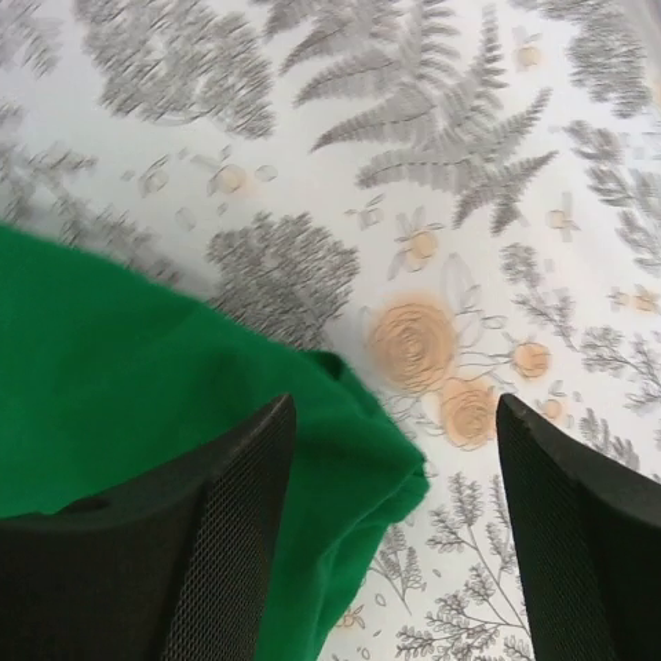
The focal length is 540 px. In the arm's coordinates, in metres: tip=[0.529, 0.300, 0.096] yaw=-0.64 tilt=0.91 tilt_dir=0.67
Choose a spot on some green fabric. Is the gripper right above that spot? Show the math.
Green fabric: pixel (101, 372)
Going straight down, the gripper lands at: (348, 386)
Gap right in the picture: about -0.080 m
Gap up in the picture: about 0.008 m
Picture right, in the arm's axes = (cos(yaw), sin(yaw)) = (cos(-0.64), sin(-0.64)) = (0.802, -0.597)
Picture up, in the arm's axes = (-sin(yaw), cos(yaw)) = (0.597, 0.802)
Move = gap right * picture right + gap up * picture up = -0.080 * (0.802, -0.597) + 0.008 * (0.597, 0.802) = (-0.059, 0.054) m
Target = tip + move = (0.529, 0.300) + (-0.059, 0.054) = (0.470, 0.354) m
Length of the move = sqrt((-0.059)^2 + 0.054^2) = 0.080 m
Lined up (within 0.02 m)? 0.080 >= 0.02, so no
